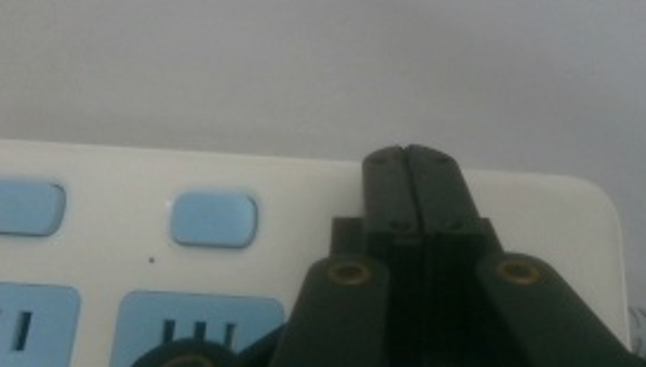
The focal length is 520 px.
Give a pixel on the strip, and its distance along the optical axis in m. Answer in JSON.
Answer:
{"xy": [98, 181], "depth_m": 0.117}

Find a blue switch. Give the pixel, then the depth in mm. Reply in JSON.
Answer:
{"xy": [216, 219], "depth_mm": 114}

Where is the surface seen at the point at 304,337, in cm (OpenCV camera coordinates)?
(-0.2, 1.7, 6.0)

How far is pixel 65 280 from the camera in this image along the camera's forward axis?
11.2 centimetres

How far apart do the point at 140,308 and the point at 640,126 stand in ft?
0.49

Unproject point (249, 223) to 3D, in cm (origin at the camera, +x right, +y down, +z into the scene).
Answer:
(-1.6, 0.9, 11.3)

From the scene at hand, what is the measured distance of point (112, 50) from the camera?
0.511 ft

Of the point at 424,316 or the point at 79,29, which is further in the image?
the point at 79,29

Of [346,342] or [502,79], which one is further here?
[502,79]

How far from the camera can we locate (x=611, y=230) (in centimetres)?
11.6

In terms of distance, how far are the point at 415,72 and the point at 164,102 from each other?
0.247 feet

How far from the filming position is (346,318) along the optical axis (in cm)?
6.3

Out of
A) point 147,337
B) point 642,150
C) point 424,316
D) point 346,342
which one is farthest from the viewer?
point 642,150

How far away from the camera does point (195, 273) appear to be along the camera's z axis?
11.2 cm

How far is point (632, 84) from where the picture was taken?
155 millimetres

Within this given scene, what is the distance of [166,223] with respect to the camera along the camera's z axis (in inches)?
4.51

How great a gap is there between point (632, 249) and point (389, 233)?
105 millimetres

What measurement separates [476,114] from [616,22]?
0.06 m

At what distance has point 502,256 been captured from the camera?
0.07 m
